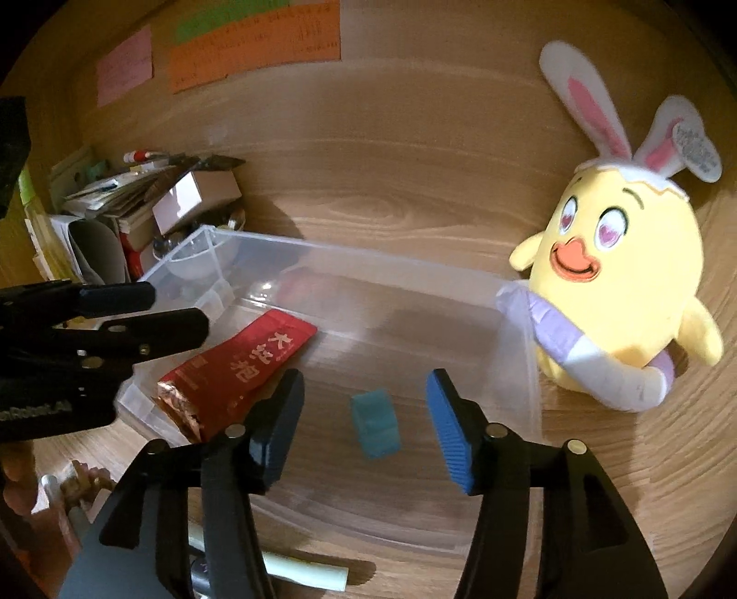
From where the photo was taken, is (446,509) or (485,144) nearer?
(446,509)

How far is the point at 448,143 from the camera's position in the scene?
0.695ft

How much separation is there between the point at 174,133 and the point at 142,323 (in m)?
0.297

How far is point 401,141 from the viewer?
8.69 inches

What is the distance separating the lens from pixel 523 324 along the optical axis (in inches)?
5.91

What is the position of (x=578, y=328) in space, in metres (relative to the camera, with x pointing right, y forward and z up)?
(0.125, 0.130, -0.013)

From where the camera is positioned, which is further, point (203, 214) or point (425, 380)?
point (203, 214)

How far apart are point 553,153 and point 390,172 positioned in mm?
157

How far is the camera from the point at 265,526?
122mm

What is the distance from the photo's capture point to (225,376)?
0.174 meters

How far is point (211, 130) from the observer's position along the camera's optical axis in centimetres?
23.5

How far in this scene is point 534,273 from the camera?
0.630ft

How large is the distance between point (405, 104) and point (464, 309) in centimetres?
17.8

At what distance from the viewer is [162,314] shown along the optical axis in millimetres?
99

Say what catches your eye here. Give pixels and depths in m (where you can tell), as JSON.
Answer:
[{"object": "blue tape roll", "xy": [374, 424], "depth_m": 0.147}, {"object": "pale green stick", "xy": [304, 574]}, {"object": "yellow chick plush", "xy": [617, 294]}]

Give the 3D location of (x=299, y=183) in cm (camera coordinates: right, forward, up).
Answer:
(-6.5, 26.7, 12.5)

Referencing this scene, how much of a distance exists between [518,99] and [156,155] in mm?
393

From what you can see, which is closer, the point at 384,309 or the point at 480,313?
the point at 480,313
